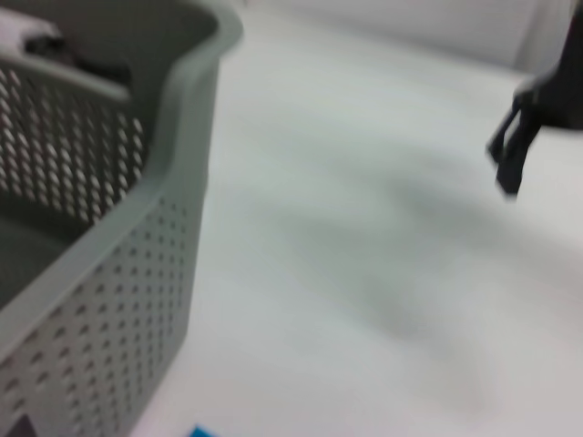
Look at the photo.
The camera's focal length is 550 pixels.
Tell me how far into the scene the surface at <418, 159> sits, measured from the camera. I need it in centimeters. 56.6cm
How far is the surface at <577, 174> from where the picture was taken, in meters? 0.588m
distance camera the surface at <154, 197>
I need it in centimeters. 19.7cm
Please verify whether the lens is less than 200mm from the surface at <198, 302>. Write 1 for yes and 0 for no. 0
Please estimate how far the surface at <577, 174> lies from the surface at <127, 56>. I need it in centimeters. 49.3cm
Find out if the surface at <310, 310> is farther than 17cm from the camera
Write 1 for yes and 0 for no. 1
